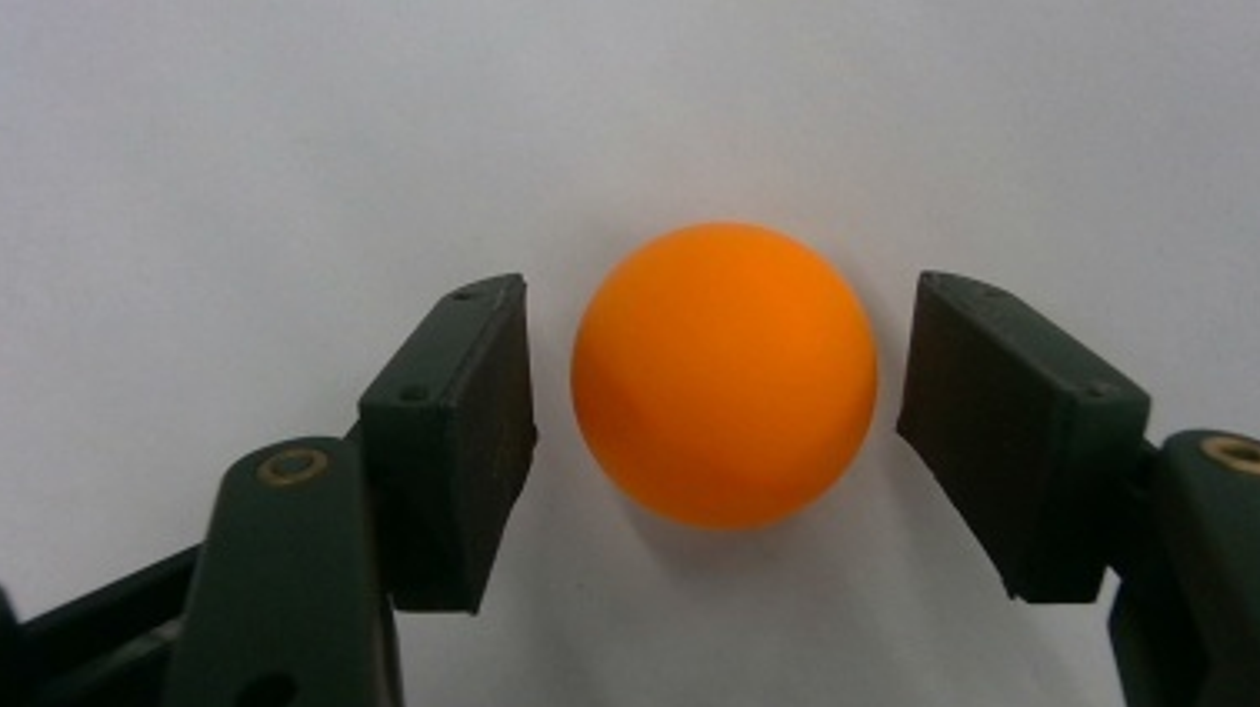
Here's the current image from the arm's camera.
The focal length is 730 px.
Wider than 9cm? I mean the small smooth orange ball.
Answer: No.
